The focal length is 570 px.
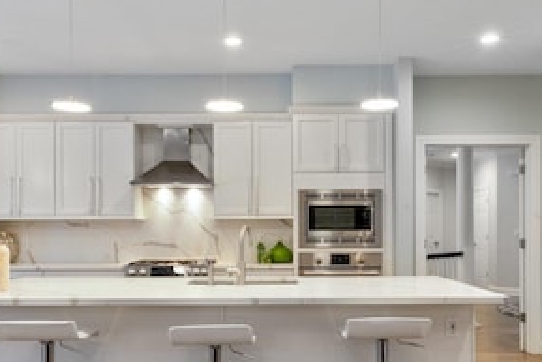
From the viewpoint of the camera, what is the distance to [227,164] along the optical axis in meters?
5.27

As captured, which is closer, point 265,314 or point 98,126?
point 265,314

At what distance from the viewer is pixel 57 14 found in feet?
13.2

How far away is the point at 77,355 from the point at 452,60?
385 cm

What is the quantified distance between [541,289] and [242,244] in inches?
135

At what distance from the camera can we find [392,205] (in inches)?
196

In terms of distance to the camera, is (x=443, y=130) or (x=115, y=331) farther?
(x=443, y=130)

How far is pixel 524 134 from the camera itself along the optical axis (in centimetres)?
538

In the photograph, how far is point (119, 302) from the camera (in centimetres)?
266

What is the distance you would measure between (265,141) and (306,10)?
1580mm

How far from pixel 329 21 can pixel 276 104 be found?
141 cm

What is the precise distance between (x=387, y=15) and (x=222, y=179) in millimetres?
2070

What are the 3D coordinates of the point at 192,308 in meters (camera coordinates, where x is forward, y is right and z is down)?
(2.94, -0.41, 0.67)

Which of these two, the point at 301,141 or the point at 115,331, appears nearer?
the point at 115,331

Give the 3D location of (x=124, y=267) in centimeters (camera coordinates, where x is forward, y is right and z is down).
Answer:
(520, -133, 80)

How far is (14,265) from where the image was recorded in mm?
5390

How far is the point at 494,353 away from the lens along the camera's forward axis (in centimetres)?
528

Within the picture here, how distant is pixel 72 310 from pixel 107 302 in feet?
1.29

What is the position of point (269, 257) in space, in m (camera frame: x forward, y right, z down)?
(5.22, -0.02, 0.71)

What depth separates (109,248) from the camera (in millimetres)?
5542

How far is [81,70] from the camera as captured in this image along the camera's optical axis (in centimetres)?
541
